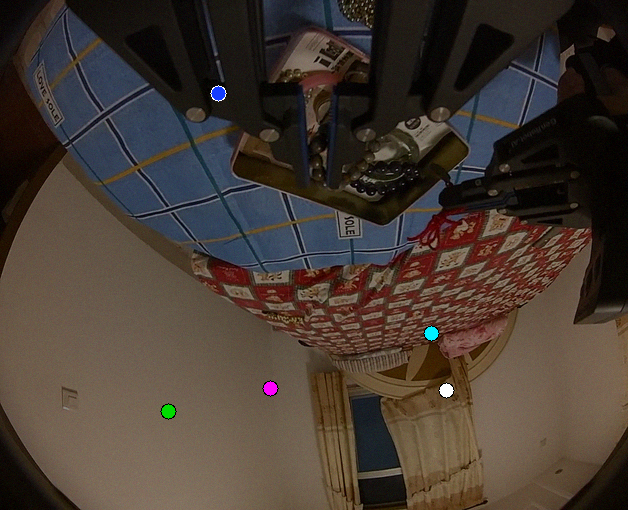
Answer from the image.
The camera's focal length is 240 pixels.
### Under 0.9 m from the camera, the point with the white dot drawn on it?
No.

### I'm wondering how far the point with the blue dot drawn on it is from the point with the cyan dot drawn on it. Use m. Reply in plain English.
1.73 m

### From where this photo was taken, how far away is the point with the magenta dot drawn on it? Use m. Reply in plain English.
It's about 2.01 m away.

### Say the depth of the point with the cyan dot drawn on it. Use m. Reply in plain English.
Approximately 1.45 m.

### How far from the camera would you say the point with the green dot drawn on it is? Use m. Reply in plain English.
I'd estimate 0.86 m.

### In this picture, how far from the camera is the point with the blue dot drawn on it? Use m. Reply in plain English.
0.06 m.

